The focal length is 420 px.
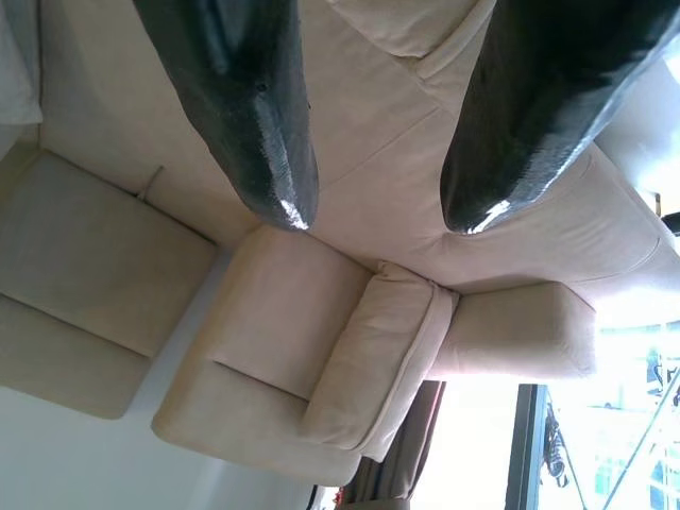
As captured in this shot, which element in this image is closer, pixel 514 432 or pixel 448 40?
pixel 448 40

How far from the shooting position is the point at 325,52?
60.1cm

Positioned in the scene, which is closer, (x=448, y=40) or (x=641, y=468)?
(x=448, y=40)

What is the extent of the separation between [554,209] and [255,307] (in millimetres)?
692

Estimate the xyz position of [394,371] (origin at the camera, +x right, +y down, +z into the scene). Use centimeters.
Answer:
(13.4, 27.3, 108.2)

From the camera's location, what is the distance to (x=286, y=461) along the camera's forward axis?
3.583 ft

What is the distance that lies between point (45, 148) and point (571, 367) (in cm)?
144.5

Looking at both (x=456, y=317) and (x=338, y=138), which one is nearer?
(x=338, y=138)

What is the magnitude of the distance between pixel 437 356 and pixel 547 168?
120.7 cm

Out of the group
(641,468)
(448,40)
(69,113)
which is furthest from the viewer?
(641,468)

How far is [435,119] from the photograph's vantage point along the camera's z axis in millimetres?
664

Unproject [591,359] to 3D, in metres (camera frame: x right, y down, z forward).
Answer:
(0.590, 0.226, 1.000)

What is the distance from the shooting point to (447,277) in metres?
1.095

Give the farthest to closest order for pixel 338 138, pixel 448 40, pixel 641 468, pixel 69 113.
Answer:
1. pixel 641 468
2. pixel 69 113
3. pixel 338 138
4. pixel 448 40

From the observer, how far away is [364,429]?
107.6 centimetres

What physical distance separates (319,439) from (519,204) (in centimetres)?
108.5

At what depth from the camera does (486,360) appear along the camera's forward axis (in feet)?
3.630

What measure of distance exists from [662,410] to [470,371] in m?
0.658

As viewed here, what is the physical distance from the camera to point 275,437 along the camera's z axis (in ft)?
3.507

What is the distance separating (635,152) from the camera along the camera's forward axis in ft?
3.542

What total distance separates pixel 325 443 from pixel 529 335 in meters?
0.567

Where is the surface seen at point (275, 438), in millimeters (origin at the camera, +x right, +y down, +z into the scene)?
(-167, 439, 1069)

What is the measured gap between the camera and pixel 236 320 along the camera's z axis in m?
1.023
